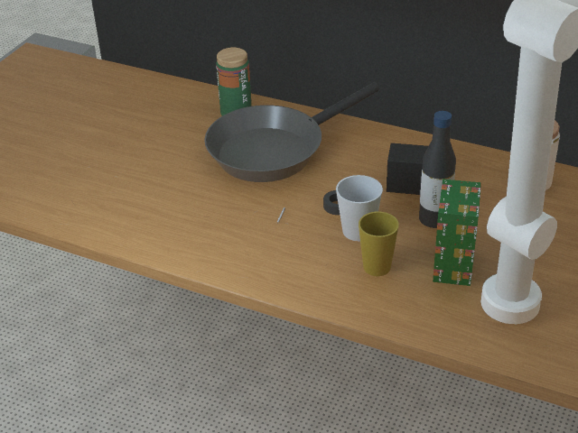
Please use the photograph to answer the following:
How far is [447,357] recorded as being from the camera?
1594 mm

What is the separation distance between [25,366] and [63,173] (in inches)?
41.12

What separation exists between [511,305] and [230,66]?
0.799 meters

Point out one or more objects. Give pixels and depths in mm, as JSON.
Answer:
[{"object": "bottle", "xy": [436, 169], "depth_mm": 1764}]

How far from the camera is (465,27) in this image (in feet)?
7.365

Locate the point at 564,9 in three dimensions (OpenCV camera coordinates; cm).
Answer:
(36.1, -27.1, 129.5)

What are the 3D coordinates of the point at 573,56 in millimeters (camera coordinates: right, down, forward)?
(625, -352, 2171)

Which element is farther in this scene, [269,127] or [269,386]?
[269,386]

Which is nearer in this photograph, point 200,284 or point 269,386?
point 200,284

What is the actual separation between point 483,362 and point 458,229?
8.80 inches

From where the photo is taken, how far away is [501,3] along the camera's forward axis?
2.172m

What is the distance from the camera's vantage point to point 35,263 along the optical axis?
126.97 inches

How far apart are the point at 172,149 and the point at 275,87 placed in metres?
0.586

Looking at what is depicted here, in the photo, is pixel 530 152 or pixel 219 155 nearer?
pixel 530 152

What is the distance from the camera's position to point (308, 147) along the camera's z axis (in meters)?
2.058

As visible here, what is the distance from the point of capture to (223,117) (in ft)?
6.846

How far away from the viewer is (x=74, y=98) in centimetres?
224.6

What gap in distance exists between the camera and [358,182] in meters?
1.825
